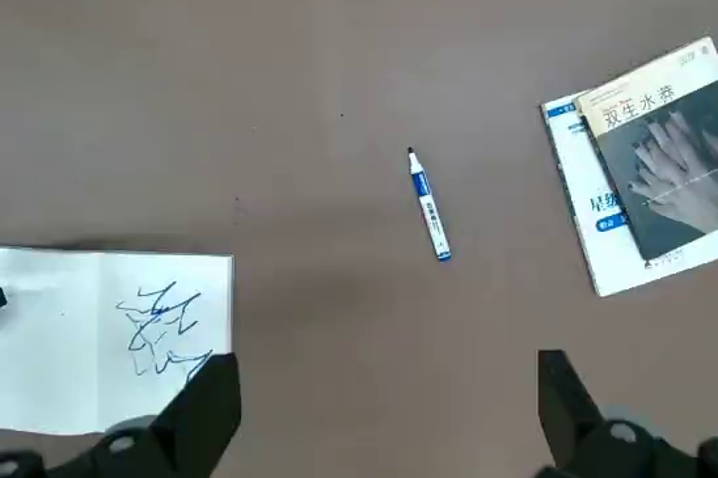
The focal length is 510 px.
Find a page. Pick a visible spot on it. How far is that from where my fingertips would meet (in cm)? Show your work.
Where the fingertips would meet: pixel (393, 354), depth ~ 15.6 cm
Page: pixel (164, 304), depth ~ 58.3 cm
Forward = object depth - fingertip depth = 58.3 - 15.6 = 42.7 cm
Right of the fingertips ~ -28.8 cm
Down from the fingertips ~ 9.4 cm
Straight-line distance = sqrt(forward**2 + right**2 + down**2) = sqrt(42.7**2 + (-28.8)**2 + 9.4**2) = 52.4 cm
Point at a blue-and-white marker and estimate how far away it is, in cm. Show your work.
Location: (421, 181)
Edge pixels: (410, 148), (445, 260)
Size in the image = sqrt((445 - 410)**2 + (260 - 148)**2) = 117 px
True size ~ 13.6 cm
Distance = focal length * true size / size in the image = 510 * 13.6 / 117 = 59.3 cm
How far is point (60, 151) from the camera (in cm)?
57.7
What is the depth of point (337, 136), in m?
0.586
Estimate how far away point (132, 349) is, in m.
0.583
